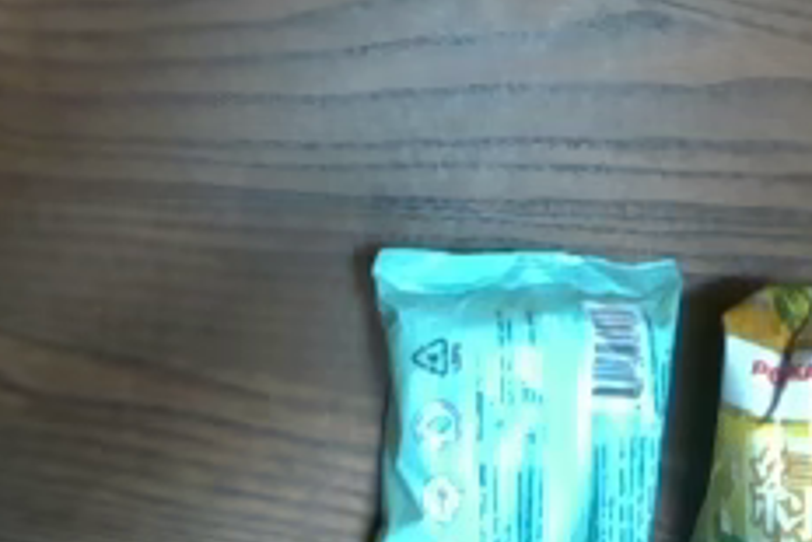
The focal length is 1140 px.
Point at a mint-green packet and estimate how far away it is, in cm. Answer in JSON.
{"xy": [533, 333], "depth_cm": 28.9}
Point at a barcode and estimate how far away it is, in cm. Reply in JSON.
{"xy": [621, 333], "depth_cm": 29.5}
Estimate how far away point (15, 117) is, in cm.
28.7
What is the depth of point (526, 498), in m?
0.287
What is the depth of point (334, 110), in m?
0.302
